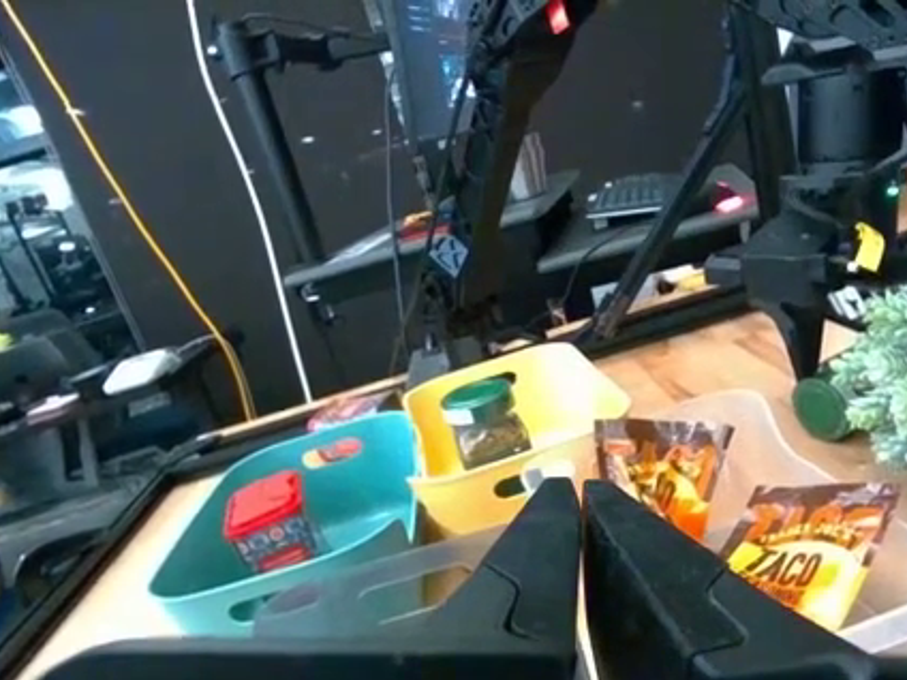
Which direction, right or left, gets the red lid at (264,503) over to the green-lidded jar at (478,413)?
Right

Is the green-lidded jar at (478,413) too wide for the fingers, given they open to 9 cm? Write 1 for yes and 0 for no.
0

